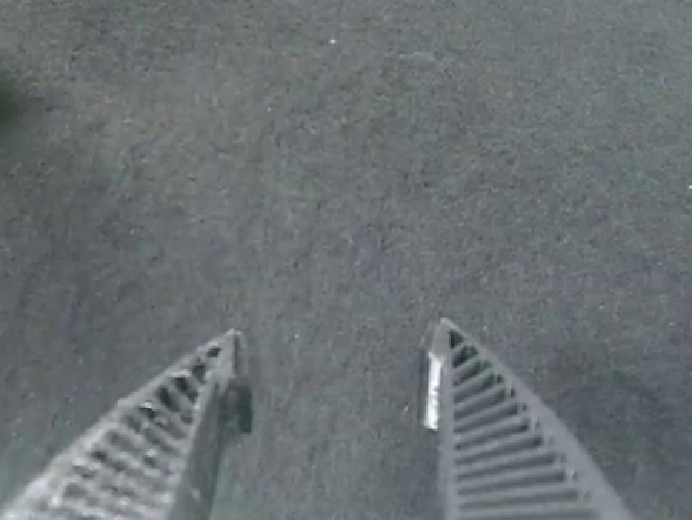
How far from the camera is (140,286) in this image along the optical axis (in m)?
0.23

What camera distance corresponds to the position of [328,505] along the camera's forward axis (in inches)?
7.94

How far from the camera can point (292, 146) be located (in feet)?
0.80

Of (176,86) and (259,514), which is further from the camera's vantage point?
(176,86)

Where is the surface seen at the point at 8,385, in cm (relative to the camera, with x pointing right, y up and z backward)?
(-10.3, -3.8, -20.7)

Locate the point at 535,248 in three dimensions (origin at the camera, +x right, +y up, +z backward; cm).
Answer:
(6.2, 0.4, -23.4)

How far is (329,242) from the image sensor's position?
0.23m

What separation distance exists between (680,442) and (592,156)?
9.5 centimetres

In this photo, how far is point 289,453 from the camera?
206 millimetres

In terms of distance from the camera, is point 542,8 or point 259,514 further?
point 542,8

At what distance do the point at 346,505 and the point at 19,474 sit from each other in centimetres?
9.5

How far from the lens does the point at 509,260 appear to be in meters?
0.23

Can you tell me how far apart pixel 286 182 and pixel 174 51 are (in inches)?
2.79

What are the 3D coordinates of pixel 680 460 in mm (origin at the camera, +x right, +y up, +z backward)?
(96, -58, -211)

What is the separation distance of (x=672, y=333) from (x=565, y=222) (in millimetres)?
47

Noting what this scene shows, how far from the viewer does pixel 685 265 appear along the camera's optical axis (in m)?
0.23

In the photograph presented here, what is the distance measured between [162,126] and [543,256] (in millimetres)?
139

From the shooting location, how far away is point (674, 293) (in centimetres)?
23.0

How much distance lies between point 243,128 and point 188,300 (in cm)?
6.6

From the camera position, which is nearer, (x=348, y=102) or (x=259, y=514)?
(x=259, y=514)

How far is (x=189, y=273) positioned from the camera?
0.745 feet
